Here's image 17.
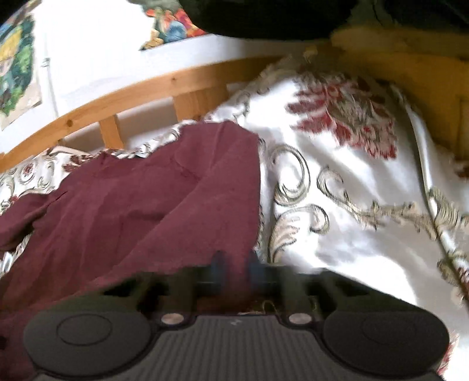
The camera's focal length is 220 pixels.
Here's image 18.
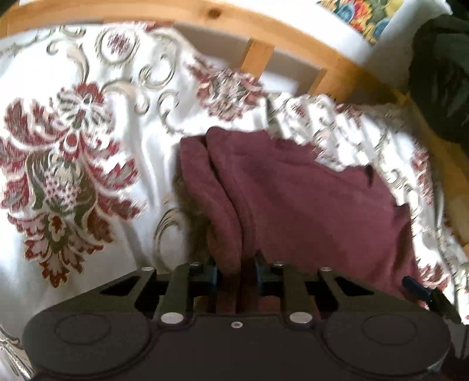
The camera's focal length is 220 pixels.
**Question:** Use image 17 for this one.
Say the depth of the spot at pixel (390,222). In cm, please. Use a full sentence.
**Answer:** The depth of the spot at pixel (390,222) is 14.5 cm.

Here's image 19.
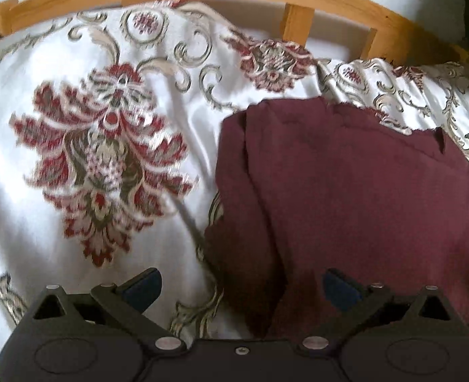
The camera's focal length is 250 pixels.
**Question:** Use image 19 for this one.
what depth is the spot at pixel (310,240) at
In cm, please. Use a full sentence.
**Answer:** The spot at pixel (310,240) sits 19.9 cm from the camera.

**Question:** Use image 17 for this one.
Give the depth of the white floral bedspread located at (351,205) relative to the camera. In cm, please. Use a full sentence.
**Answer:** The white floral bedspread located at (351,205) appears at a camera distance of 16.6 cm.

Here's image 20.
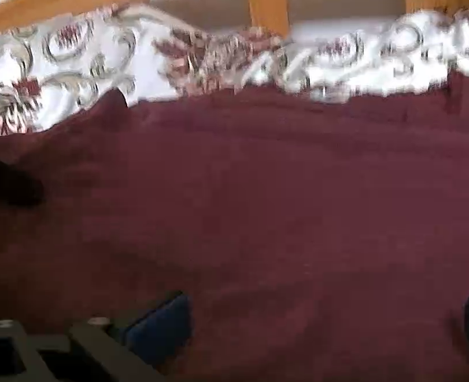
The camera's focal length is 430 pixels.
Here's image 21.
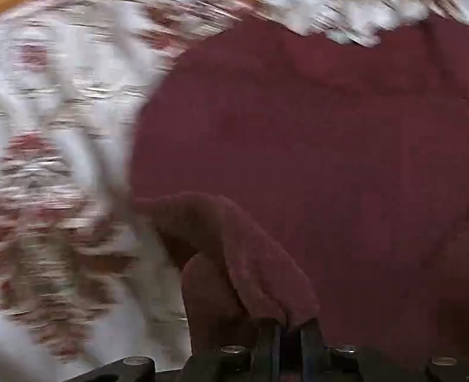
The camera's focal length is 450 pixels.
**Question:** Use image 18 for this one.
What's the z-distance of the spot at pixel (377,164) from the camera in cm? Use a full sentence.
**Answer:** The spot at pixel (377,164) lies at roughly 38.1 cm from the camera.

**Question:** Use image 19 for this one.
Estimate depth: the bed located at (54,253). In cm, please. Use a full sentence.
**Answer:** Seen from the camera, the bed located at (54,253) lies at a depth of 13.1 cm.

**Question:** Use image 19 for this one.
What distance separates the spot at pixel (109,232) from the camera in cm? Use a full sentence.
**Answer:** The photo places the spot at pixel (109,232) at a depth of 16.9 cm.

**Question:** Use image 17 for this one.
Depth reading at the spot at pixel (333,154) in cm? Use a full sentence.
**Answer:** The spot at pixel (333,154) appears at a camera distance of 20.0 cm.

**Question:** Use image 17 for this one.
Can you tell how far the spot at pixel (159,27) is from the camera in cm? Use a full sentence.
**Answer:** The distance from the camera to the spot at pixel (159,27) comes out to 37.6 cm.

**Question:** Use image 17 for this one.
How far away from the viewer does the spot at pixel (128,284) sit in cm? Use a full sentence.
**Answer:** Relative to the camera, the spot at pixel (128,284) sits at a depth of 7.4 cm.

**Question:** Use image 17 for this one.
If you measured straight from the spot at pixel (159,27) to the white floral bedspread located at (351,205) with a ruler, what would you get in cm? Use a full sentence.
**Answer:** Measured in 3D, the distance from the spot at pixel (159,27) to the white floral bedspread located at (351,205) is 55.9 cm.

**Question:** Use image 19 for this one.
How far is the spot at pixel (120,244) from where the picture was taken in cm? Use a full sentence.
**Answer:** The depth of the spot at pixel (120,244) is 17.0 cm.

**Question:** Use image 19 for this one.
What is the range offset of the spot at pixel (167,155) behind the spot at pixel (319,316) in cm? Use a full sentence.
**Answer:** From the camera, the spot at pixel (167,155) is more distant than the spot at pixel (319,316) by 7.3 cm.

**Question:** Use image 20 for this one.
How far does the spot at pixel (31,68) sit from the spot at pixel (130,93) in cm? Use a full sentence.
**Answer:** From the spot at pixel (130,93) to the spot at pixel (31,68) it is 13.3 cm.

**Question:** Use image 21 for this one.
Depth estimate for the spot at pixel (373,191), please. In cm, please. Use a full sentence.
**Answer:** Measured from the camera, the spot at pixel (373,191) is 37.3 cm away.

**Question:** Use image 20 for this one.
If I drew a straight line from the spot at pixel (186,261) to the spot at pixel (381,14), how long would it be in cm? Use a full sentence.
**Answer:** The estimated distance from the spot at pixel (381,14) to the spot at pixel (186,261) is 41.7 cm.

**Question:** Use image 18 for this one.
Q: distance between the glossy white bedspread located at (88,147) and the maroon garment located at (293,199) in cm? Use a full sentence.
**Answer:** Between the glossy white bedspread located at (88,147) and the maroon garment located at (293,199), the distance is 23.6 cm.

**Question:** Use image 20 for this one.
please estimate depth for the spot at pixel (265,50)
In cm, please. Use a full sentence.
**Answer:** From where the picture was taken, the spot at pixel (265,50) is about 46.5 cm away.

